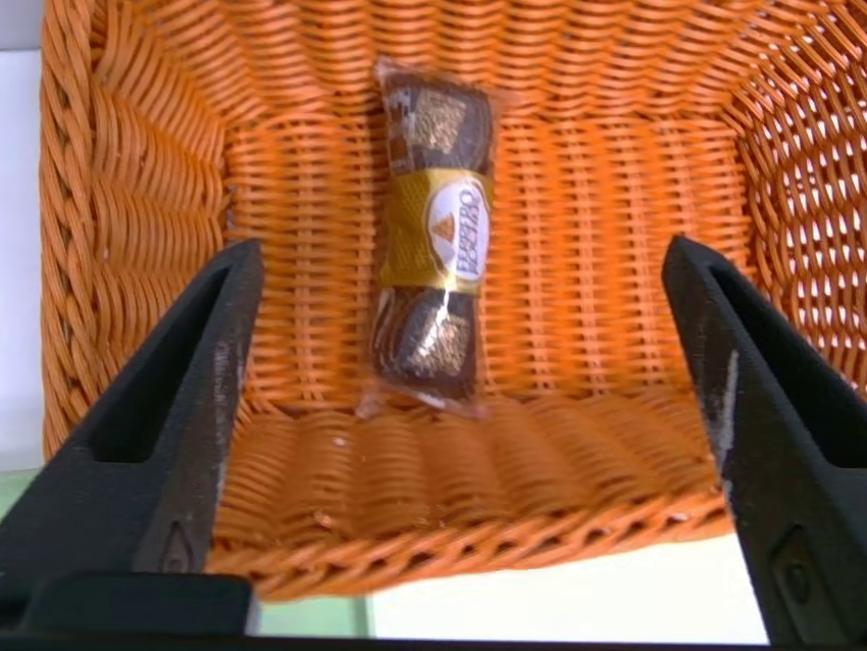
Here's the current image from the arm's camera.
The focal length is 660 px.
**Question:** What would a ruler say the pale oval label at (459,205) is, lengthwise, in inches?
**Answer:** 1.4 inches end to end.

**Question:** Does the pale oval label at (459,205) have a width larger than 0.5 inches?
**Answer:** yep

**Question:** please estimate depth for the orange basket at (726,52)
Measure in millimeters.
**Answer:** About 264 millimeters.

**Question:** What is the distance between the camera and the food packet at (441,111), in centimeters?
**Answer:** Around 24.0 centimeters.

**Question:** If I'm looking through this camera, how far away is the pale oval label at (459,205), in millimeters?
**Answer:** Somewhere near 232 millimeters.

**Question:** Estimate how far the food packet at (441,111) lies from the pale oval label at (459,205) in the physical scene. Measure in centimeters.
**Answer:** My estimate is 3.7 centimeters.

